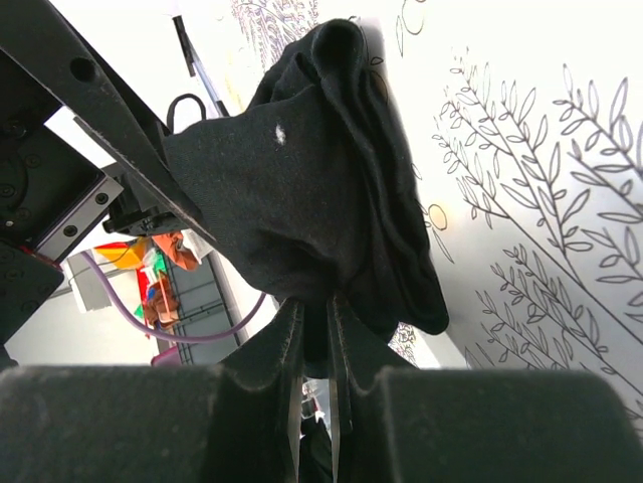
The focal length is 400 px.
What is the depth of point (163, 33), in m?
0.594
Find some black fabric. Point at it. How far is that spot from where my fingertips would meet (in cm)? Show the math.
Where the fingertips would meet: pixel (318, 296), depth ≈ 14.9 cm
Black fabric: pixel (299, 181), depth ≈ 11.9 cm
Forward = object depth - fingertip depth = 11.9 - 14.9 = -3.0 cm
Right of the fingertips ≈ -0.5 cm
Down from the fingertips ≈ -3.8 cm
Total distance = sqrt(forward^2 + right^2 + down^2) = sqrt((-3.0)^2 + (-0.5)^2 + (-3.8)^2) = 4.9 cm
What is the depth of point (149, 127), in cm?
16.9
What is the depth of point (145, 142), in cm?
13.4
